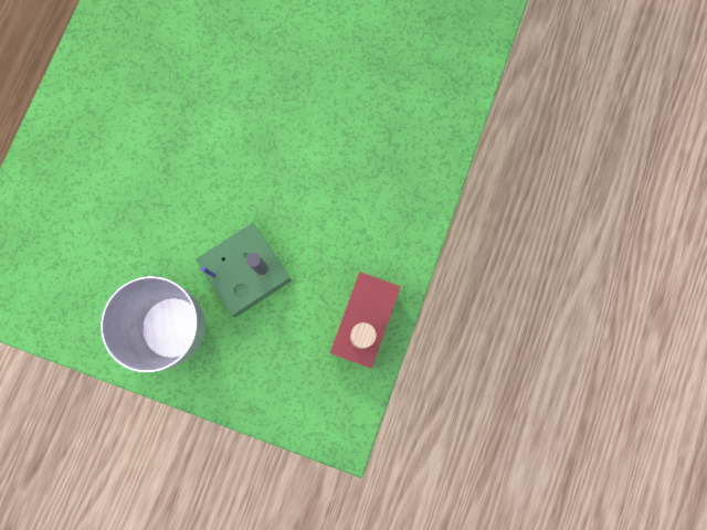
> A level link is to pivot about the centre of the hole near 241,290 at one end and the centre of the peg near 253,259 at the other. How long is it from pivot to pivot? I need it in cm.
About 3.3 centimeters
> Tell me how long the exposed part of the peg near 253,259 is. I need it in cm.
About 6.2 centimeters
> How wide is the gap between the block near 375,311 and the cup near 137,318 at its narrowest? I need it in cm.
About 13.6 centimeters
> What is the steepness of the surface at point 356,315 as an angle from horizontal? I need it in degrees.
About 0°
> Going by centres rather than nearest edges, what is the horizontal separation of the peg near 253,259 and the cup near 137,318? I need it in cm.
About 12.2 centimeters
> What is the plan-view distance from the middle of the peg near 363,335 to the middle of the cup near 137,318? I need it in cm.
About 21.4 centimeters
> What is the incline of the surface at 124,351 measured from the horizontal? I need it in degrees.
About 85°
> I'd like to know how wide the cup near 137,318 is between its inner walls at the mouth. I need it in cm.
About 9.3 centimeters
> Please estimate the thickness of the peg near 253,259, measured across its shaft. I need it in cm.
About 1.5 centimeters
